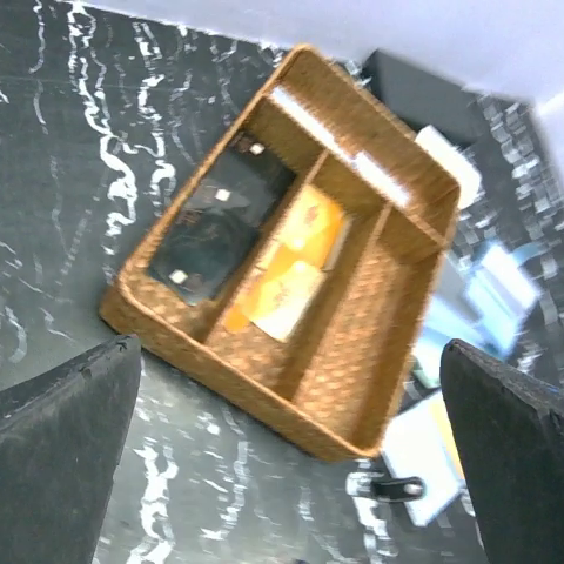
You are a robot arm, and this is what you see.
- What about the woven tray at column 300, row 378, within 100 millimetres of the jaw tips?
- no
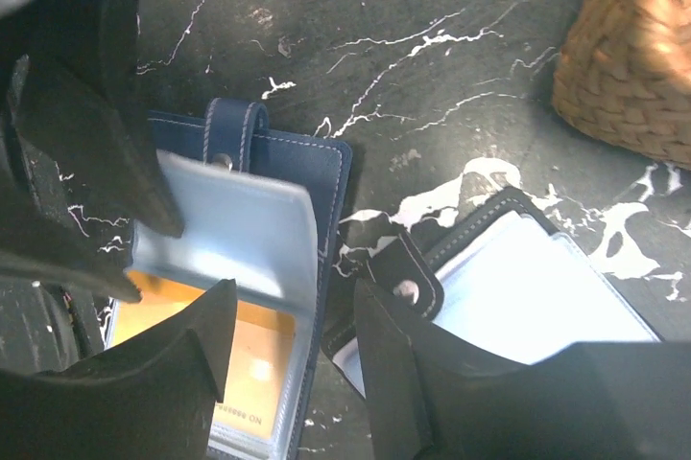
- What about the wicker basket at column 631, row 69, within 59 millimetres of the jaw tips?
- no
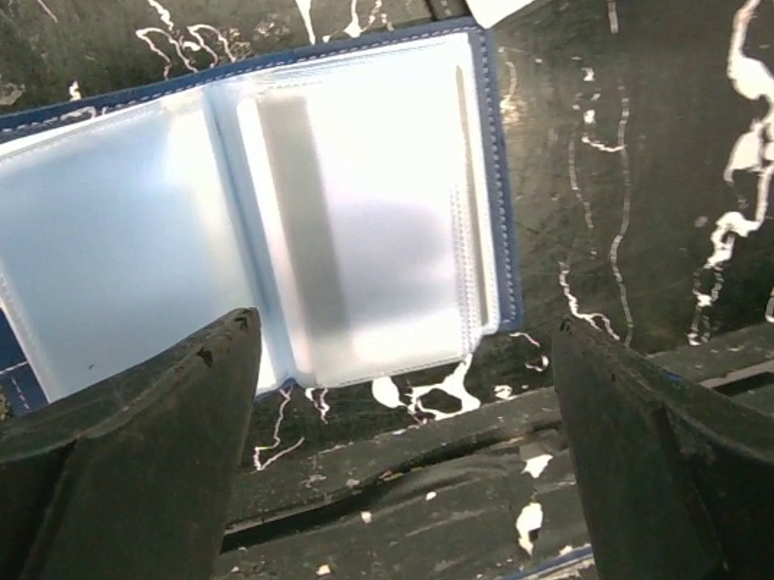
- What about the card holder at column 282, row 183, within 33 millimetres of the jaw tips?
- no
